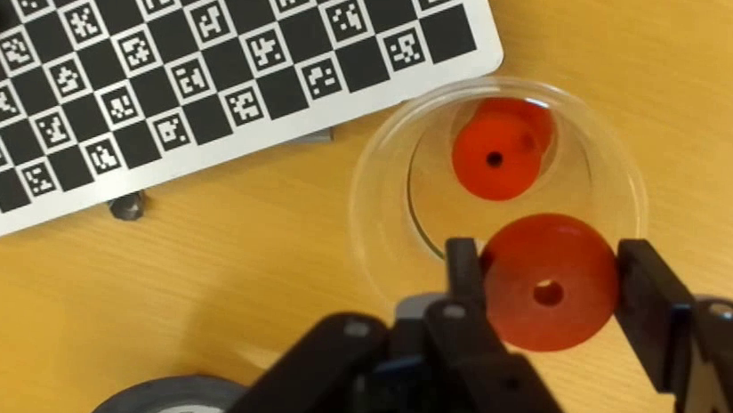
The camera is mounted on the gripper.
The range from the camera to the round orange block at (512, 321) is 17 cm.
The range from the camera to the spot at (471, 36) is 27 cm.
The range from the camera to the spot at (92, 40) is 32 cm.
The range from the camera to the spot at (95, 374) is 41 cm.
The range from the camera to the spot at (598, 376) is 34 cm.
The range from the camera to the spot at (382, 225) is 33 cm.
